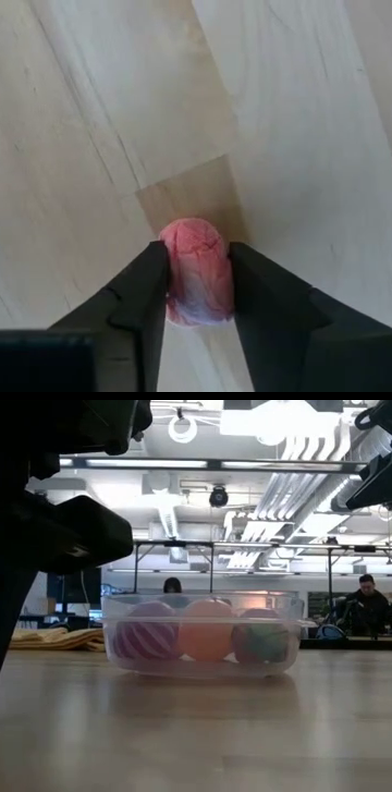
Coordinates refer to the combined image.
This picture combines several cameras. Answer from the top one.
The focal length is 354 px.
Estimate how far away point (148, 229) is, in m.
0.114
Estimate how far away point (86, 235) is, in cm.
11.3
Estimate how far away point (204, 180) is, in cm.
11.3
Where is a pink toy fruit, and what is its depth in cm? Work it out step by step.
Location: (195, 268)
Opposite edges: (193, 218), (202, 324)
Apparent size = √((202 - 193)² + (324 - 218)²) = 106 px
True size ≈ 2.9 cm
Depth = focal length · true size / apparent size = 354 · 2.9 / 106 = 9.7 cm
